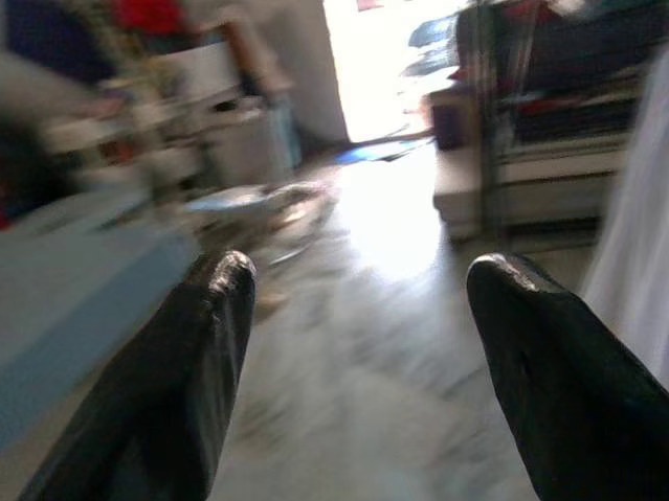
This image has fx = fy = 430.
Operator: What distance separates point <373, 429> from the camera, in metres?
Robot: ~0.959 m
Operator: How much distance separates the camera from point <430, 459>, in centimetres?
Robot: ~87.5 cm
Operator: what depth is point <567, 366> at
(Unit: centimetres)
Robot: ~6.3 cm
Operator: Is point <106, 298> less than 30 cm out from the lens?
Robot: no
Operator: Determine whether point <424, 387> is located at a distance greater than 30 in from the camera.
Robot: yes
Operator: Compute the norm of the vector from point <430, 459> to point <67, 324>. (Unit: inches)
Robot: ~30.5 in
